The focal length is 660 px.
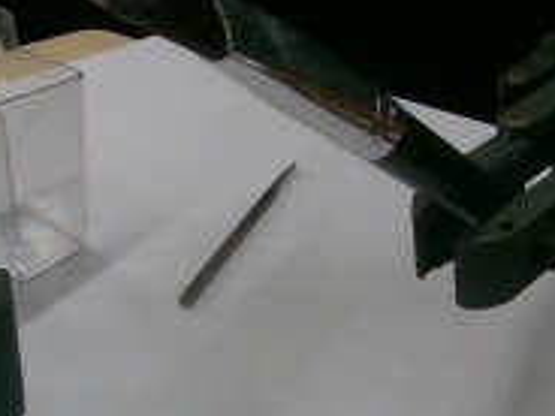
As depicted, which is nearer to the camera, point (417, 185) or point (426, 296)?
point (417, 185)

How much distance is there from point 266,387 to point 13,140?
133mm

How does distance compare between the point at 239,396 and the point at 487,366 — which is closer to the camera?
the point at 239,396

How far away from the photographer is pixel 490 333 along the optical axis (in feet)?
0.961

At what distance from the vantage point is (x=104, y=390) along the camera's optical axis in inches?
9.15

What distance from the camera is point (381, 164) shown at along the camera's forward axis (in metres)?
0.130

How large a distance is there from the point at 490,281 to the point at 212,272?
0.545 ft

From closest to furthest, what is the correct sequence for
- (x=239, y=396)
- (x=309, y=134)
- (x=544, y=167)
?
1. (x=544, y=167)
2. (x=239, y=396)
3. (x=309, y=134)

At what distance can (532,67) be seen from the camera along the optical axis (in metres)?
0.205

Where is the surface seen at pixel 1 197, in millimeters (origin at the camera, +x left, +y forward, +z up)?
(106, 246, 4)

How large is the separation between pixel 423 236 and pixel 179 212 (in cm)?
19.9

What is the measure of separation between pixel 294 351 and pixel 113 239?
0.109 metres

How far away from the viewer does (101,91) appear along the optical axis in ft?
1.540

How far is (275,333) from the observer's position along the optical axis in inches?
10.76

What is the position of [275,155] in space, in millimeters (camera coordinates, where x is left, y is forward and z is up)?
(2, 417, 32)

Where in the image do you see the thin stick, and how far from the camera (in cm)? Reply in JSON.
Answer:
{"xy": [236, 239], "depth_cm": 32.6}

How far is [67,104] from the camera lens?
0.259 metres

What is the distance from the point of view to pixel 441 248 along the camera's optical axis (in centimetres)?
17.1

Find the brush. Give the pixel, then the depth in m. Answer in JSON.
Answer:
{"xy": [306, 61], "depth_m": 0.101}
